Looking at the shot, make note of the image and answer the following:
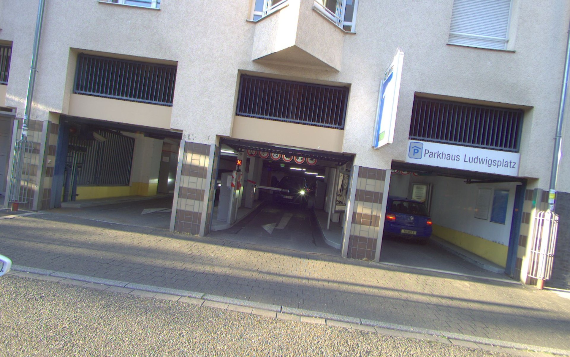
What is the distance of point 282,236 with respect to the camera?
8.19m

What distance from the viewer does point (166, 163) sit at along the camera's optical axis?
44.7 ft

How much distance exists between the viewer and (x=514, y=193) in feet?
24.4

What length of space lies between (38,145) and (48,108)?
885 mm

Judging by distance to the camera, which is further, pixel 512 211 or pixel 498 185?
pixel 498 185

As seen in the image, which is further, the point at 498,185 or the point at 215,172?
the point at 498,185

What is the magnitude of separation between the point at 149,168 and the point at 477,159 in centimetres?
1099

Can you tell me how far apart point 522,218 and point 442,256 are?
2229 mm

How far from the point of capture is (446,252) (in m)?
8.99

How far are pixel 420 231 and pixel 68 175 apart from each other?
10193 mm

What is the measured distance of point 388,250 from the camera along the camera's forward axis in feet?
26.7

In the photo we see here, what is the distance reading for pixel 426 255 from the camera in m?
8.33

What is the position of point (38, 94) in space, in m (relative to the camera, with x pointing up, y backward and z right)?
(2.08, -6.86, -5.80)

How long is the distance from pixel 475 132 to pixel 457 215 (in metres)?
3.18

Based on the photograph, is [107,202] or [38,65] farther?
[107,202]

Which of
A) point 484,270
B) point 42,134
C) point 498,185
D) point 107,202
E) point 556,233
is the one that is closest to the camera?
point 556,233

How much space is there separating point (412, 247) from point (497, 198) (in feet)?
8.65

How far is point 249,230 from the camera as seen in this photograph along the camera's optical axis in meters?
8.42

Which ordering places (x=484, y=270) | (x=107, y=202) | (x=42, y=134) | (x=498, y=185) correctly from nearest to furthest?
1. (x=42, y=134)
2. (x=484, y=270)
3. (x=498, y=185)
4. (x=107, y=202)

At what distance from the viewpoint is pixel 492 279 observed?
6539mm

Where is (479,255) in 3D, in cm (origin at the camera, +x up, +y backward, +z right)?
(-194, -852, 562)

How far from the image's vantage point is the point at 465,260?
26.9 ft

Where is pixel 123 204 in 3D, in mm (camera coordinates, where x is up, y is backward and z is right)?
(-568, -9846, -5462)
